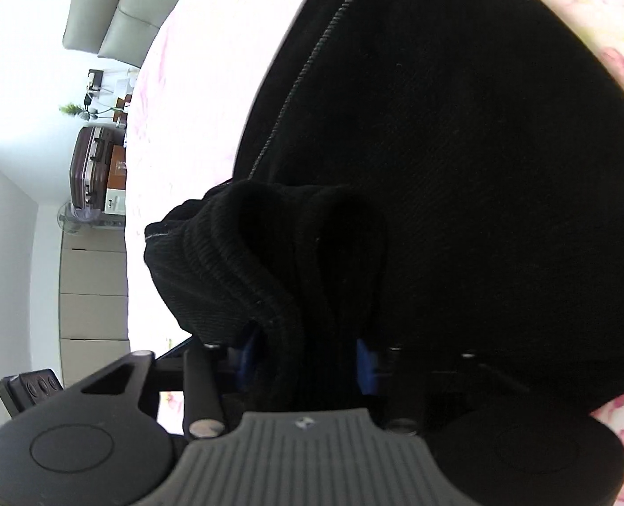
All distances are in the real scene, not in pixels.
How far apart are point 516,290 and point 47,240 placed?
3580 mm

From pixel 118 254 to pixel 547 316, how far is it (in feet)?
11.265

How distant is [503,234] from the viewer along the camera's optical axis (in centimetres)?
8.5

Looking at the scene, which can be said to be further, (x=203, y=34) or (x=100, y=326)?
(x=100, y=326)

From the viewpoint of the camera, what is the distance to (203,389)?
2.73 inches

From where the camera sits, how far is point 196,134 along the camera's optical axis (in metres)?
0.402

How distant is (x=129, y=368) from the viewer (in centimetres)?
7.5

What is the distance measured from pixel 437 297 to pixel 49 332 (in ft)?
11.460

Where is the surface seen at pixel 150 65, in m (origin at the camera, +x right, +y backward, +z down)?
(-0.445, -0.726, -0.520)

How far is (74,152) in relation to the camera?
1.590 m

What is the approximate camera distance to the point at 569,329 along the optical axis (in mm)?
70

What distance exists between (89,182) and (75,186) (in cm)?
13.7

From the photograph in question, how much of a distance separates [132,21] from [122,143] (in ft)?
3.563

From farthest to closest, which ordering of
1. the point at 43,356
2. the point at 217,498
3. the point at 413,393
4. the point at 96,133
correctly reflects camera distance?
1. the point at 43,356
2. the point at 96,133
3. the point at 413,393
4. the point at 217,498

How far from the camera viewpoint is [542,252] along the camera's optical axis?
77mm

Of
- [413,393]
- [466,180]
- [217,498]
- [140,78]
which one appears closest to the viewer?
[217,498]

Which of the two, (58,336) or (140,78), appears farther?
(58,336)

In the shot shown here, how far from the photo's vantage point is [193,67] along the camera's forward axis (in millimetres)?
460

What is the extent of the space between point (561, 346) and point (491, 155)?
0.060 m

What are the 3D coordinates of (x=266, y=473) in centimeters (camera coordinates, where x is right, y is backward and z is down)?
(-0.7, -4.3, 3.5)

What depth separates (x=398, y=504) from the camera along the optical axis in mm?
37

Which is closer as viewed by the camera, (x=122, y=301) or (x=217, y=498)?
(x=217, y=498)

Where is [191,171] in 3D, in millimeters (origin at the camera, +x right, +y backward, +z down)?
(-159, -407, -108)
